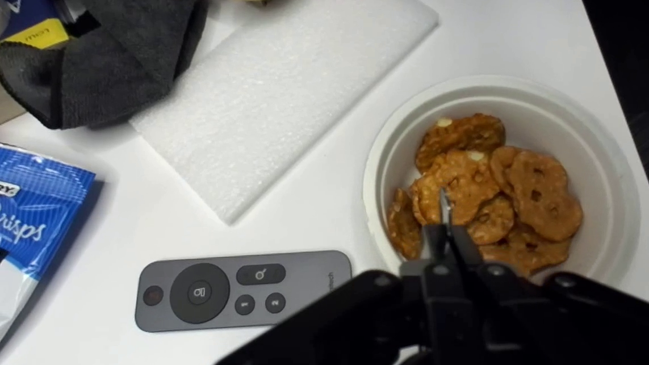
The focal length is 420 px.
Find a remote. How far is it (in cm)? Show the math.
Pixel: (245, 290)
Endpoints: (241, 256), (245, 326)
Apparent size = √((245 - 241)² + (326 - 256)²) = 70 px
True size ≈ 4.6 cm
Depth = focal length × true size / apparent size = 420 × 4.6 / 70 = 27.6 cm
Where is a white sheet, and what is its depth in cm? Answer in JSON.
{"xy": [283, 102], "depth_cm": 31.5}
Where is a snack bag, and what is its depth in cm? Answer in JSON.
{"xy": [39, 216], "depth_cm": 27.1}
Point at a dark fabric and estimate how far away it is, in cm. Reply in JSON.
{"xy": [125, 74], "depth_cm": 29.5}
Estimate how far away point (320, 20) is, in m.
0.34
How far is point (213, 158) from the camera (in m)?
0.30
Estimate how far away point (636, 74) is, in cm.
126.7
